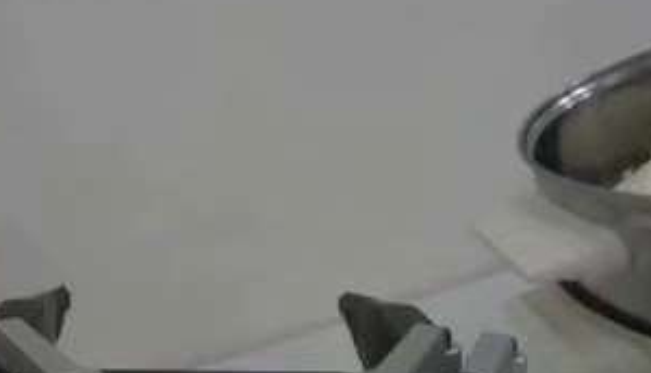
Compare point <422, 116> with point <636, 222>: which one is closer to the camera? -> point <636, 222>
How far into the scene is point <428, 181>, counting from the camera? (in centimetres) -> approximately 72.8 centimetres
If I'm looking through this camera, how far away is point <55, 246>? (in centimetres) -> approximately 70.6 centimetres
Roughly how far is point <428, 181> from point <278, 183> in the actual scene? (in centimetres) -> approximately 14.5 centimetres
what's the real distance point <422, 116> to point <55, 246>
(in centimetres) -> approximately 38.9 centimetres
is point <59, 133> further away than 50 centimetres from cam -> yes
what is distance of point <278, 183> to the camera
(in centimetres) -> approximately 71.2 centimetres
Tell me the distance between the camera and point <458, 72>. (in centimetres) -> approximately 69.9 centimetres
